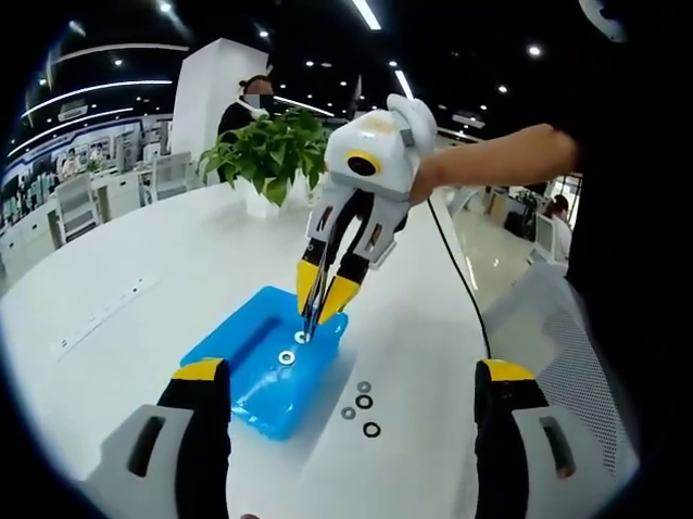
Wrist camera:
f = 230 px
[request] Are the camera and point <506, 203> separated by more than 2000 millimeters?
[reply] yes
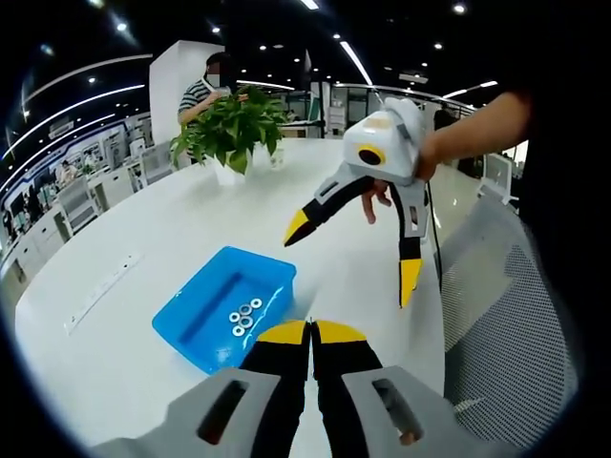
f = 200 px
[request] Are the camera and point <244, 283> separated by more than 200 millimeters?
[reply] yes
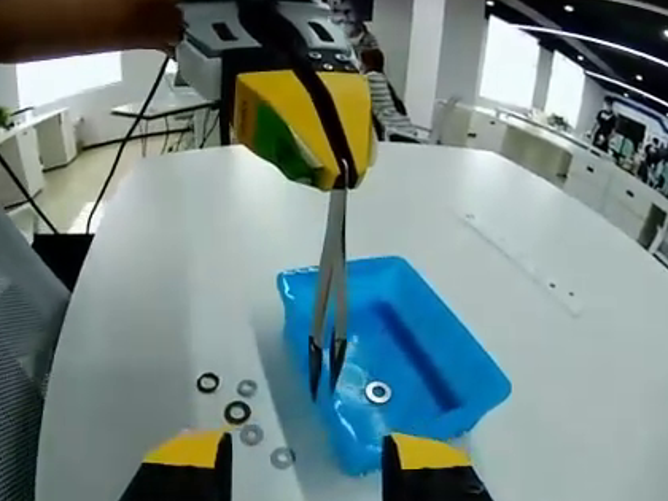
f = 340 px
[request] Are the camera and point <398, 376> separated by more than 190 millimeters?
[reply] yes
